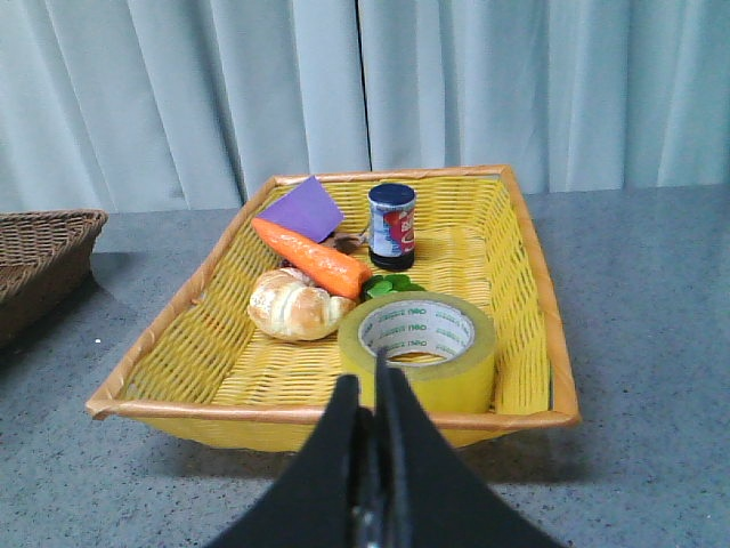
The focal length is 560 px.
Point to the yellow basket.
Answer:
(536,275)

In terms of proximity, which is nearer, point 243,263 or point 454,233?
point 243,263

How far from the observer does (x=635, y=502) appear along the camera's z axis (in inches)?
12.79

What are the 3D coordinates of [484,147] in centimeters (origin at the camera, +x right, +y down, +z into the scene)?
(16.3, -14.9, 74.4)

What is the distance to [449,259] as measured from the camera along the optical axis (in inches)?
23.53

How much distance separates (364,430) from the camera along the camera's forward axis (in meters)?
0.09

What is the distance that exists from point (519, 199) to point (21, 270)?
0.57 meters

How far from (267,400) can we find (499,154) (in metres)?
0.48

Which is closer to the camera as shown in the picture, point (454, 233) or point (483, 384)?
point (483, 384)

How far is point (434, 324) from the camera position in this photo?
43.9cm

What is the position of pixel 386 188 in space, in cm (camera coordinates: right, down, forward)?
(2.6, -7.4, 58.0)

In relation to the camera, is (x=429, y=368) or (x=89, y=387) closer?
(x=429, y=368)

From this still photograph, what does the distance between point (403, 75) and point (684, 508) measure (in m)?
0.56

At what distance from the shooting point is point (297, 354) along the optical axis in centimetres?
47.0

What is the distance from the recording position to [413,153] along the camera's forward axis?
77.1cm

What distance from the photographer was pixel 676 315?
1.592 feet

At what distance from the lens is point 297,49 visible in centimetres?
71.1

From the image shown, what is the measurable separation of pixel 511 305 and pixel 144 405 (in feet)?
0.91
